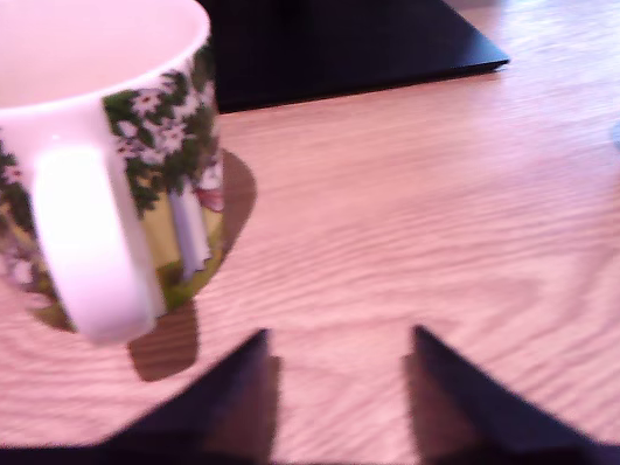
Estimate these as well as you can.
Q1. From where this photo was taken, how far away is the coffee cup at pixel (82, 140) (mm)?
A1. ~115mm

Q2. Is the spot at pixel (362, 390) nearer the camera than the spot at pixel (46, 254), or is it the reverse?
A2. the spot at pixel (46, 254)

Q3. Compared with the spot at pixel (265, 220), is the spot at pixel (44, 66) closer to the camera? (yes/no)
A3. yes

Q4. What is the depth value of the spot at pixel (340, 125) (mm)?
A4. ~254mm

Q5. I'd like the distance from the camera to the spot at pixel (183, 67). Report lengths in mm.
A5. ~126mm

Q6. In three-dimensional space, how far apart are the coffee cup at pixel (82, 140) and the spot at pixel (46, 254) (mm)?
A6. ~26mm

